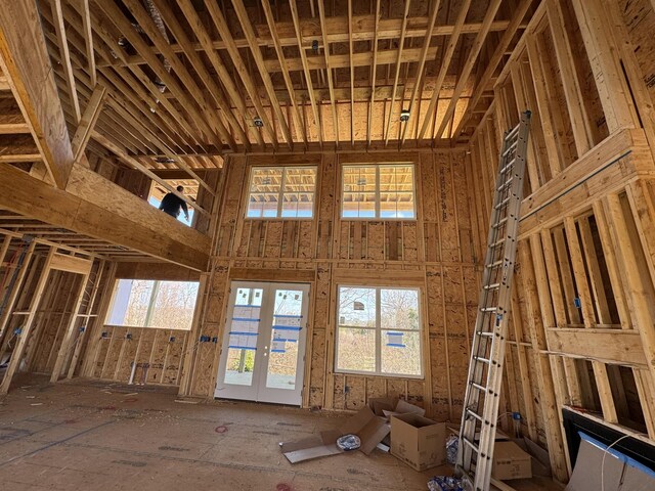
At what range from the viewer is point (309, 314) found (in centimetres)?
603

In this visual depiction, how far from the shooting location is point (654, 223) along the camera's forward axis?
2.34 m

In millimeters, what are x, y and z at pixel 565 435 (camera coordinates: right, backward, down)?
(2672, -3135, 2132)

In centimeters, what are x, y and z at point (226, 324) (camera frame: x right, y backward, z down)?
(-225, -622, 177)

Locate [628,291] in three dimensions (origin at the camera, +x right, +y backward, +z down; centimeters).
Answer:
(264, -244, 40)

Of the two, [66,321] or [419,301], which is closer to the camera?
[419,301]

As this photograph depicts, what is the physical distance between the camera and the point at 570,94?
3.22 metres

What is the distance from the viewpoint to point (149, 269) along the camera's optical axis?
7570 millimetres

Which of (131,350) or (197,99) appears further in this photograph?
(131,350)

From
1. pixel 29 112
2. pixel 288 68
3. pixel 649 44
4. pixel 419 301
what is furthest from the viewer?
pixel 419 301

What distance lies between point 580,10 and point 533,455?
560 centimetres

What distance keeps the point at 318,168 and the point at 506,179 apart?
420 centimetres

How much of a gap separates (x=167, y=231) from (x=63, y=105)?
4013 millimetres

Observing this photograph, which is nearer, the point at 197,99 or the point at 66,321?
the point at 197,99

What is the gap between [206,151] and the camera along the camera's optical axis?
24.6ft

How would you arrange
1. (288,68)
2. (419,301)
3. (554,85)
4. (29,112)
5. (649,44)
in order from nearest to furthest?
(29,112) → (649,44) → (554,85) → (288,68) → (419,301)

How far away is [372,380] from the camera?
5551 mm

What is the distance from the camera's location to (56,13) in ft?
8.59

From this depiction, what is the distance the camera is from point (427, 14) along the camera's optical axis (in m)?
4.58

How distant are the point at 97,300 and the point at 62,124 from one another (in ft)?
21.0

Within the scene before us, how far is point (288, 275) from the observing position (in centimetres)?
631

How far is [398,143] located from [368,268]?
3.20 metres

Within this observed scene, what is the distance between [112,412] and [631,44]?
8.59 metres
